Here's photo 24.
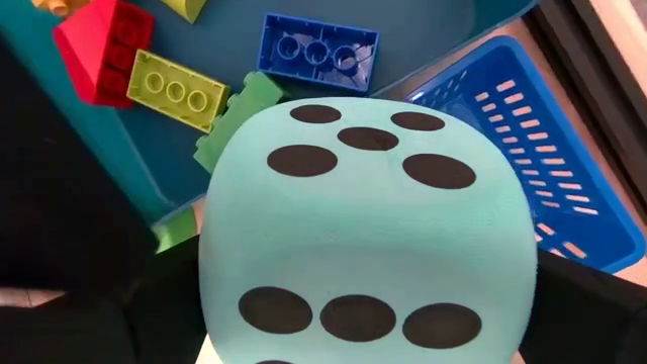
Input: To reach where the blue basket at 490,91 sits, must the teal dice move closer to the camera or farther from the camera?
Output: Farther
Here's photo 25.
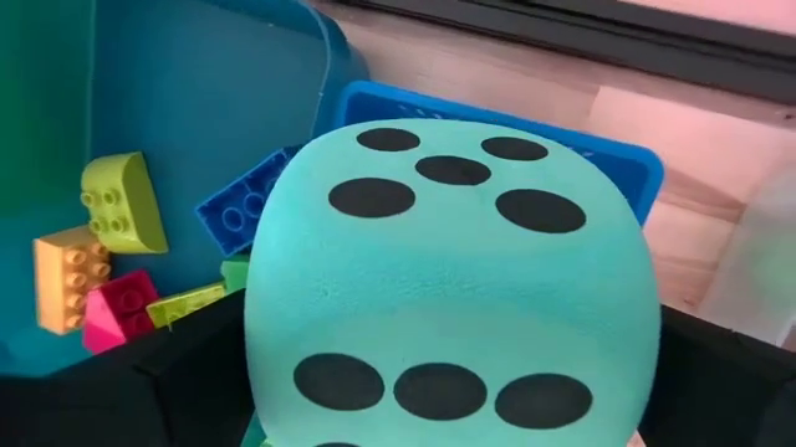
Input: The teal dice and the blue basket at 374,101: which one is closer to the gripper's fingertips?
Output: The teal dice
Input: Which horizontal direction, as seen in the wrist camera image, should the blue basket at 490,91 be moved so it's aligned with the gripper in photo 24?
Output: Left
